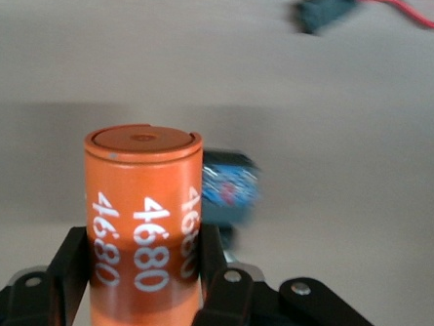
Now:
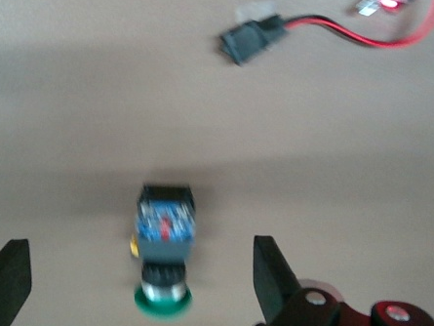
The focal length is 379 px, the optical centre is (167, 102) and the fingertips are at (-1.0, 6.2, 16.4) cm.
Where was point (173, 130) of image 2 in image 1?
[236, 95]
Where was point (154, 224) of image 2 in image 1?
[219, 188]
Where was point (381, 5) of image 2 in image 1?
out of view
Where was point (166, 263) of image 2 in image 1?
[223, 226]
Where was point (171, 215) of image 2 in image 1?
[236, 180]
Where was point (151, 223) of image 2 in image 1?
[215, 186]
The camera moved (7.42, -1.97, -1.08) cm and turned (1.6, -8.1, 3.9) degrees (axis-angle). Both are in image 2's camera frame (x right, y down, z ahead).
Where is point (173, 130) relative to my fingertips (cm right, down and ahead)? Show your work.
Same point in image 1: (236, 95)
Lens distortion: small
Without the rotation = (236, 95) rotated by (-1.6, 8.1, -3.9) degrees = (293, 99)
Parallax in x = 293 - 173 = 120 px
Pixels from centre = 293 - 167 = 126 px
Depth = (focal length * move right - pixels from centre * move ahead) / parallax = (379 * 7.42 - 126 * (-1.08)) / 120 = (2812.18 - (-136.08)) / 120 = 2948.26 / 120 = 24.6 cm
Right of the camera = (x - centre x) * depth / focal length = (173 - 167) * 24.6 / 379 = 0.4 cm
Down from the camera = (y - centre y) * depth / focal length = (130 - 102) * 24.6 / 379 = 1.8 cm
Offset = (right, down, depth) - fingertips = (0.4, 1.8, 24.6) - (-1.0, 6.2, 16.4) = (1.4, -4.4, 8.2) cm
Is that point where the fingertips would close? no
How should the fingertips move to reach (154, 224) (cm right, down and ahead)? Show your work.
Same point in image 1: (219, 188)
Lens distortion: small
Without the rotation = (219, 188) rotated by (-1.6, 8.1, -3.9) degrees = (282, 196)
Parallax in x = 282 - 154 = 128 px
Pixels from centre = 282 - 167 = 115 px
Depth = (focal length * move right - pixels from centre * move ahead) / parallax = (379 * 7.42 - 115 * (-1.08)) / 128 = (2812.18 - (-124.2)) / 128 = 2936.38 / 128 = 22.9 cm
Right of the camera = (x - centre x) * depth / focal length = (154 - 167) * 22.9 / 379 = -0.8 cm
Down from the camera = (y - centre y) * depth / focal length = (224 - 102) * 22.9 / 379 = 7.4 cm
Offset = (right, down, depth) - fingertips = (-0.8, 7.4, 22.9) - (-1.0, 6.2, 16.4) = (0.2, 1.2, 6.5) cm
Is that point where the fingertips would close? no
